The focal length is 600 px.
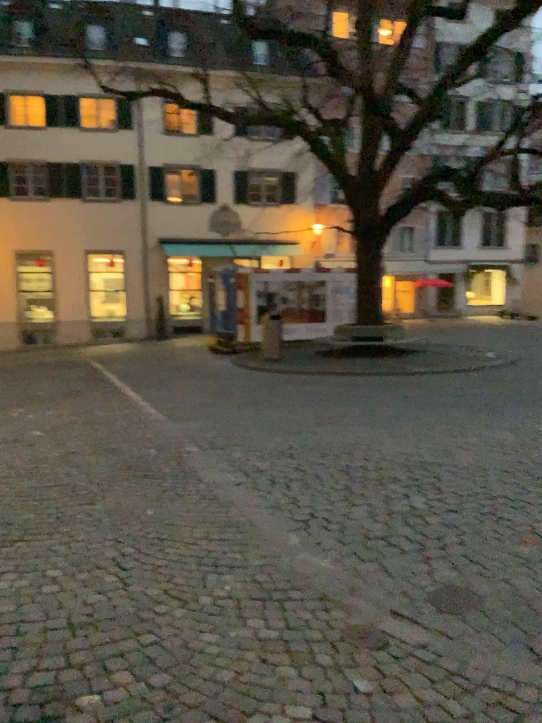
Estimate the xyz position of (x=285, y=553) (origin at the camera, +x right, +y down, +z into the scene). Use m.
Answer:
(0.09, 1.23, 3.70)

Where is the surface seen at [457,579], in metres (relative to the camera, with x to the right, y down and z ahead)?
(1.04, 1.25, 3.33)

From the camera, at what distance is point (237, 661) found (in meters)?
2.54

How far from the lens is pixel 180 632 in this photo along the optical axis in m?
2.74

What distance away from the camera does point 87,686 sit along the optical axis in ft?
7.59

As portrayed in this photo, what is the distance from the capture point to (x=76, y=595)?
10.00ft

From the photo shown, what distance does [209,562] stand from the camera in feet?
11.6

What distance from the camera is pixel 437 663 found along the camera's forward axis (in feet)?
8.55

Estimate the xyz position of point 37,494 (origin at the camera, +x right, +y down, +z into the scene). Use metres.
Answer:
(-1.80, 1.09, 4.65)

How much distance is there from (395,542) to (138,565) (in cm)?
160

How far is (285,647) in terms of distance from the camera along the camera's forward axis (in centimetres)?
268

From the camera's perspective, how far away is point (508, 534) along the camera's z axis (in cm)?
388

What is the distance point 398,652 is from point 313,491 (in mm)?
2154

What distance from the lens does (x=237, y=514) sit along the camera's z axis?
436 cm
